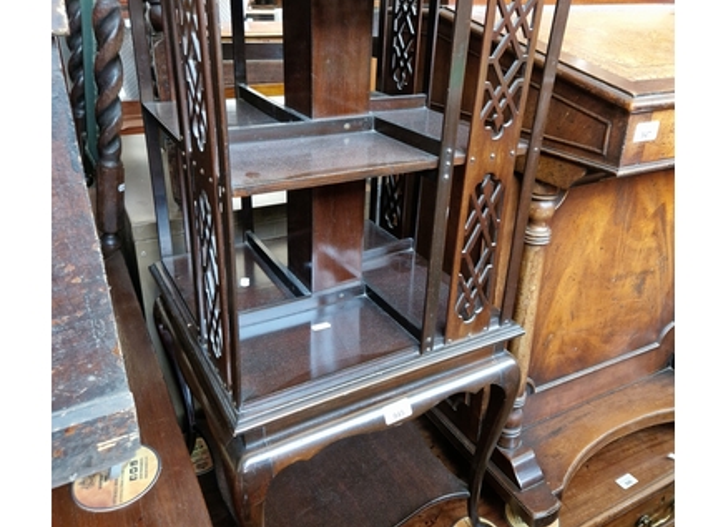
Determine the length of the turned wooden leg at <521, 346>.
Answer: around 43.2 centimeters
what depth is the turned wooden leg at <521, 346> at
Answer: It's about 117.5 centimeters away.
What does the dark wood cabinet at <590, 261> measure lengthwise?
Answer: Approximately 84.0 centimeters.
